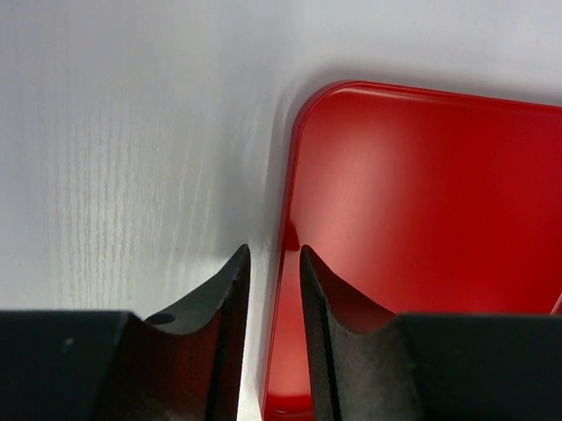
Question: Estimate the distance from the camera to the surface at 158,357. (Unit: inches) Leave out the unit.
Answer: 1.7

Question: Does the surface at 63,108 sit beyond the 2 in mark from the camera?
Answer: Yes.

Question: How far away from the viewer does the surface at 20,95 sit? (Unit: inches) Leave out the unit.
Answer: 4.4

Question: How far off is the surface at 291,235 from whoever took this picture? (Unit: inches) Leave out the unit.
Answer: 6.1

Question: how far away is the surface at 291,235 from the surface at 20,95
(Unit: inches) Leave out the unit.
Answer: 4.4

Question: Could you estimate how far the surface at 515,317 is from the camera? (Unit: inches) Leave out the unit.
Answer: 1.3

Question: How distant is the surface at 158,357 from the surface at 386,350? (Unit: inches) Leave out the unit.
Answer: 1.1

